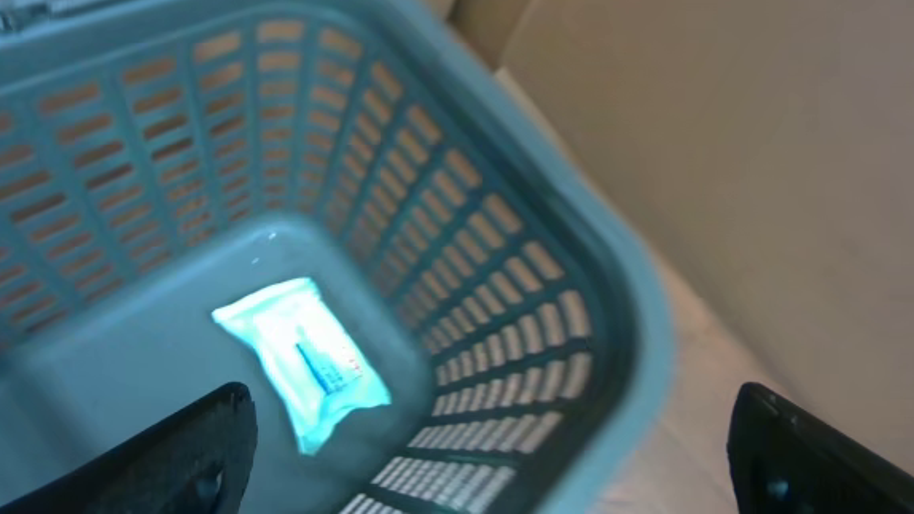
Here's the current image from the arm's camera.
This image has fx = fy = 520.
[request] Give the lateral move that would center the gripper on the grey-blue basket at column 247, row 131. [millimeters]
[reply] Left 162 mm.
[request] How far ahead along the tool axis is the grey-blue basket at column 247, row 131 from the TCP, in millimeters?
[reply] 275 mm.
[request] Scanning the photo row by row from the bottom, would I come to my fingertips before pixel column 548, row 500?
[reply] No.
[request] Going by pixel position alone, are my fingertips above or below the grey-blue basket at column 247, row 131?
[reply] Below.
